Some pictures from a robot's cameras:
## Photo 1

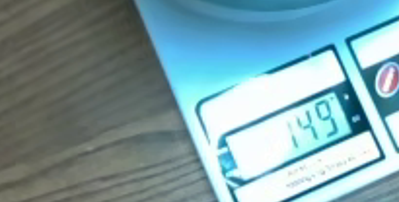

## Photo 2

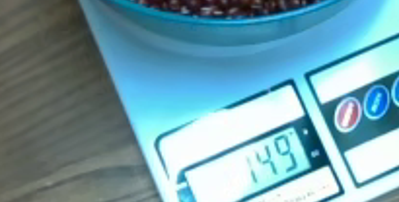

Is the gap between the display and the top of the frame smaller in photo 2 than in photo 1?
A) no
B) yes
A
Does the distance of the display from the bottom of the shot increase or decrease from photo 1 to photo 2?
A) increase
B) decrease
B
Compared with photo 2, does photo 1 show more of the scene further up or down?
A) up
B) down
B
